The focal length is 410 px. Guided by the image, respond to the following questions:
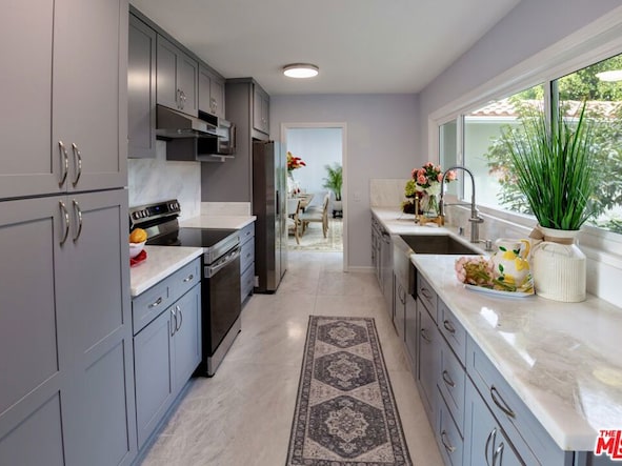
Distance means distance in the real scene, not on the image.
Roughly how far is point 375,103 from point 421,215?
2.04 m

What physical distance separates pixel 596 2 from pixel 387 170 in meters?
3.82

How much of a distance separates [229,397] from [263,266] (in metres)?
2.24

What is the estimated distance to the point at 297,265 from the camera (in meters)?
6.16

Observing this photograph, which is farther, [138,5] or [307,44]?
[307,44]

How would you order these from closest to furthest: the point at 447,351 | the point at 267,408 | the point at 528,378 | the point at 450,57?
the point at 528,378, the point at 447,351, the point at 267,408, the point at 450,57

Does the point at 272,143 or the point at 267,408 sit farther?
the point at 272,143

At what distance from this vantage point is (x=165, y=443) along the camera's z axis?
206 centimetres

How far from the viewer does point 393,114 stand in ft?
18.0

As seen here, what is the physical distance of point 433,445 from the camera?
2032 millimetres

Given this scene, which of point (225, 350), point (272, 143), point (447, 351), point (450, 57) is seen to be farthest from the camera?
point (272, 143)

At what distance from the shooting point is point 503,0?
247 centimetres

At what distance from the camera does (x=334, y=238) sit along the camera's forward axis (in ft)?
28.5

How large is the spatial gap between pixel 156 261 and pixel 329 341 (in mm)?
1642

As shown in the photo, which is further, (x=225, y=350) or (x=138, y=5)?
(x=225, y=350)

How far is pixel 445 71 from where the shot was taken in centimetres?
416

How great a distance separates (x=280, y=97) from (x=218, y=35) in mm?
2391

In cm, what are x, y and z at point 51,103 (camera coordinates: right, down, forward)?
(-79, -39, 124)

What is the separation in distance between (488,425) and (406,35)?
283cm

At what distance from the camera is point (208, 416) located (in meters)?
2.29

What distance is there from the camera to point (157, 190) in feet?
11.4

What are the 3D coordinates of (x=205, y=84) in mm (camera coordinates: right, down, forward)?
(-996, -1405, 3864)

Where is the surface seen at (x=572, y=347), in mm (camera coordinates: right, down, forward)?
(744, 327, 1165)
